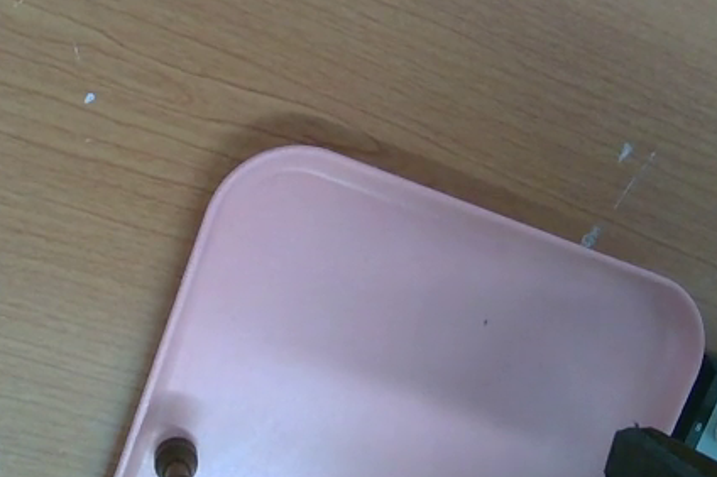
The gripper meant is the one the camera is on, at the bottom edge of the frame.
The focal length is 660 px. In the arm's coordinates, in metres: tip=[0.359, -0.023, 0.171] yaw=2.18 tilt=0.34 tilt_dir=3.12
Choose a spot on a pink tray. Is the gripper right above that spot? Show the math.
Pink tray: pixel (401, 372)
Going straight down, the gripper lands at: (215, 261)
Gap right in the image ≈ 0.074 m
Gap up in the image ≈ -0.049 m
Image right, in the arm's axes = (cos(yaw), sin(yaw)) = (cos(2.18), sin(2.18)) = (-0.572, 0.820)
Image up, in the arm's axes = (-sin(yaw), cos(yaw)) = (-0.820, -0.572)
Move = gap right × image right + gap up × image up = 0.074 × (-0.572, 0.820) + (-0.049) × (-0.820, -0.572) = (-0.002, 0.089) m
Target = tip + move = (0.359, -0.023) + (-0.002, 0.089) = (0.357, 0.066) m
Length of the move = √((-0.002)² + 0.089²) = 0.089 m
Lined up (within 0.02 m)? 0.089 ≥ 0.02, so no
